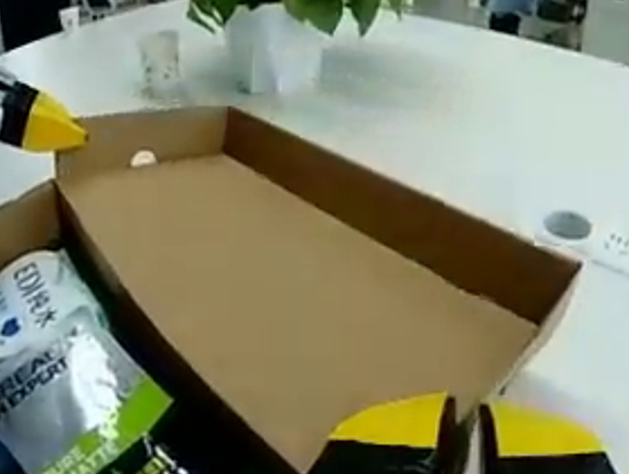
I'm trying to tell which is farther from the camera, the surface at <603, 326> or the surface at <576, 57>.
the surface at <576, 57>
The surface at <616, 332> is it farther from camera than the surface at <303, 73>? (yes/no)
no
Report the depth value at the surface at <436, 443>.
9.1 cm
Find the real distance, not the image one, between the surface at <616, 332> and the surface at <436, 443>.
23.2 cm
distance camera the surface at <143, 360>
20.8 cm
